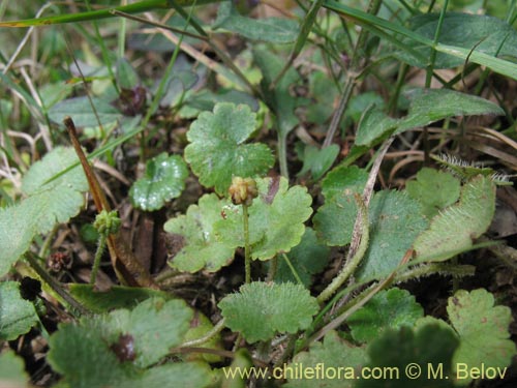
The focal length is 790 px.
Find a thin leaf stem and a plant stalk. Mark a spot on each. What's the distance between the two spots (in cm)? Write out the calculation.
Thin leaf stem: at (355, 257), depth ~ 17.7 cm
Plant stalk: at (246, 244), depth ~ 17.6 cm
Gap across the image ~ 2.4 cm
Depth gap = 17.7 - 17.6 = 0.1 cm
Straight-line distance = sqrt(gap across the image**2 + depth gap**2) = sqrt(2.4**2 + 0.1**2) = 2.4 cm
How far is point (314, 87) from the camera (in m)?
0.248
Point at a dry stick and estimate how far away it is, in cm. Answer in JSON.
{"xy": [115, 242], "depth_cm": 19.9}
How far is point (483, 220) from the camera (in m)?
0.165
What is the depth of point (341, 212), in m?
0.189
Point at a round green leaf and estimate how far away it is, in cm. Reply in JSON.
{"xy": [268, 309], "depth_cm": 16.7}
